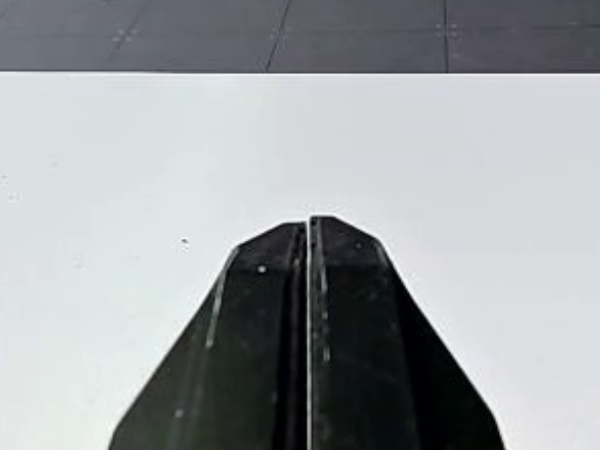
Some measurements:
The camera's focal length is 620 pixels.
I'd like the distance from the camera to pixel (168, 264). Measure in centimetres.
~25.4 cm
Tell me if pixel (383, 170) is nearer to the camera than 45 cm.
yes
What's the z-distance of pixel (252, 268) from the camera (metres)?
~0.080 m
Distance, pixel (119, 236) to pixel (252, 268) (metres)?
~0.202 m
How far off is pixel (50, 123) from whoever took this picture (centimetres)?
~33.2 cm
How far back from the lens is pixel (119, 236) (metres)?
~0.269 m
